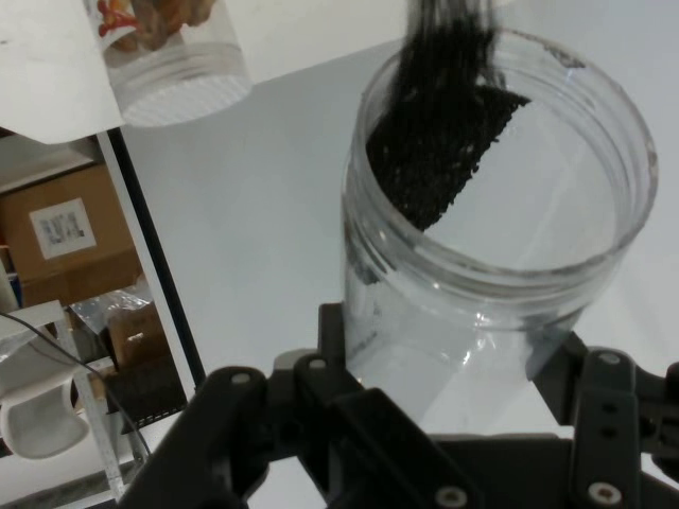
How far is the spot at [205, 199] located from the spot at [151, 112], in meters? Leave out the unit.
0.768

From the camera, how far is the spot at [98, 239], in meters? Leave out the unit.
1.283

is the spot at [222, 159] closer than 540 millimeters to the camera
Nope.

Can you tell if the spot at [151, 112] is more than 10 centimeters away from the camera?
Yep.

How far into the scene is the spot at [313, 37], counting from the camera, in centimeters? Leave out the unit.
66.5

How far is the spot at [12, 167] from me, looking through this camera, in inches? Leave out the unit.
44.7

